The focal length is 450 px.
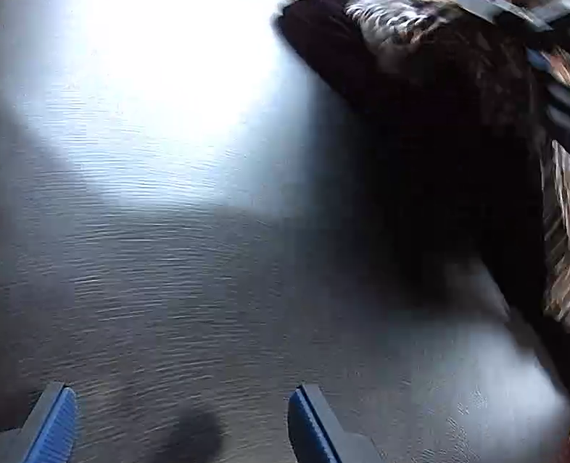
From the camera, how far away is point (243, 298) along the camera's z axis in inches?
7.66

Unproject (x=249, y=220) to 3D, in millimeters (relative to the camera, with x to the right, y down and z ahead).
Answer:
(-18, -5, 224)

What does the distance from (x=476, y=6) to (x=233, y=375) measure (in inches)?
10.53

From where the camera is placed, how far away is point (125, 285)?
167 millimetres

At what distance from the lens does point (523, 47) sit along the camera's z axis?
24.1 cm

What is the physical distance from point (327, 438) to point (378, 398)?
121 mm

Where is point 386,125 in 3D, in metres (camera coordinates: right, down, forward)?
(0.090, -0.090, 0.372)

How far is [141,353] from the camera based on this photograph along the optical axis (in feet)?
0.505

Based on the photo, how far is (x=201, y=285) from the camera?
0.186 m

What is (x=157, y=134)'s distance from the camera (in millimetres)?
226

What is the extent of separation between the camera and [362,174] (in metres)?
0.314

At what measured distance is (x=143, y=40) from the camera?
276 mm

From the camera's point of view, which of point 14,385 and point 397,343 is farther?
point 397,343

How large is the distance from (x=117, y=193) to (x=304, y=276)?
0.099m

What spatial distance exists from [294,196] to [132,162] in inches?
3.69

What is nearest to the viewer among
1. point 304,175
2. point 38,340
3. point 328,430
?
point 328,430

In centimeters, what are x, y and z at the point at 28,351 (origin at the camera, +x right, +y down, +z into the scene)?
(-8.7, 4.1, 13.0)

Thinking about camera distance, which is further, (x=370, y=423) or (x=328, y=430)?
(x=370, y=423)

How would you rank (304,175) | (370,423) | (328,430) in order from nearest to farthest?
(328,430) → (370,423) → (304,175)

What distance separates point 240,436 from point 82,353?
68 millimetres

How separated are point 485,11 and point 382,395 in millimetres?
240

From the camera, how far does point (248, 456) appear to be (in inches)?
6.06

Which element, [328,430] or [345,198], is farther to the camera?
[345,198]
